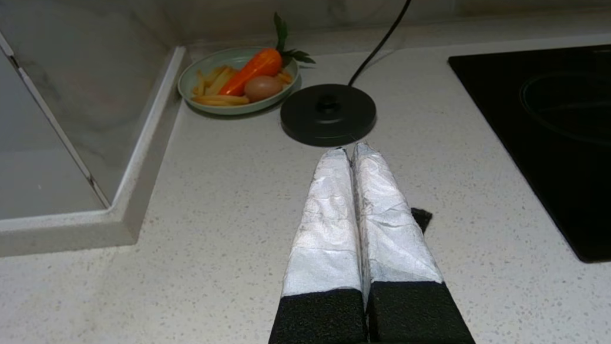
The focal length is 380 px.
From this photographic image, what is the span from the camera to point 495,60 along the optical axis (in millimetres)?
636

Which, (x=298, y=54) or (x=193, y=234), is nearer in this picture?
(x=193, y=234)

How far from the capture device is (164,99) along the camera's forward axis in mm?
556

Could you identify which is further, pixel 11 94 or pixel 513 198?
pixel 513 198

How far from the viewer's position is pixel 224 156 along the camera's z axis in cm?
51.5

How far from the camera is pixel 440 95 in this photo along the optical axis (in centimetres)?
58.1

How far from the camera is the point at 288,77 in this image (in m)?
0.620

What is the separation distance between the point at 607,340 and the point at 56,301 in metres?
0.502

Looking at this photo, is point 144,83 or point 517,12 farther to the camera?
point 517,12

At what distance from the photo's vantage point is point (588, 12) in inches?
27.29

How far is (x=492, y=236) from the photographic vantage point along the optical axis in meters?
0.390

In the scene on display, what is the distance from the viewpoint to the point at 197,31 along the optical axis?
2.237 feet

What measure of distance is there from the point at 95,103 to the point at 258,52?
293 mm

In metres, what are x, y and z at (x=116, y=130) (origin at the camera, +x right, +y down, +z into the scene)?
(-0.210, -0.046, 0.429)

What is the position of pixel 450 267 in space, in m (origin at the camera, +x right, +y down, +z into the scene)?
(0.142, 0.093, 0.369)

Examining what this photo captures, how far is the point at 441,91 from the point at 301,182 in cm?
28.3

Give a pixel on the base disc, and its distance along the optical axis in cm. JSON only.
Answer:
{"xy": [328, 114], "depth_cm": 54.2}

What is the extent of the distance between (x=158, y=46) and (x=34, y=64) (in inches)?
11.89
